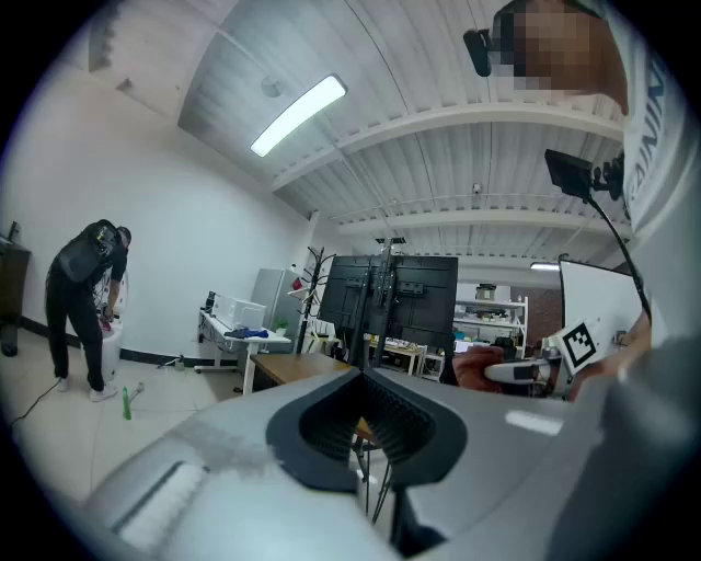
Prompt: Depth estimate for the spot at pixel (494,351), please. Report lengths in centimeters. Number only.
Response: 21

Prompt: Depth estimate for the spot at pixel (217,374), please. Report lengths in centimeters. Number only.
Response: 156

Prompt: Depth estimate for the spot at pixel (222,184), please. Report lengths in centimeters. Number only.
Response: 164

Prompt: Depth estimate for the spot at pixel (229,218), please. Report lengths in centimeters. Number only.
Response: 179

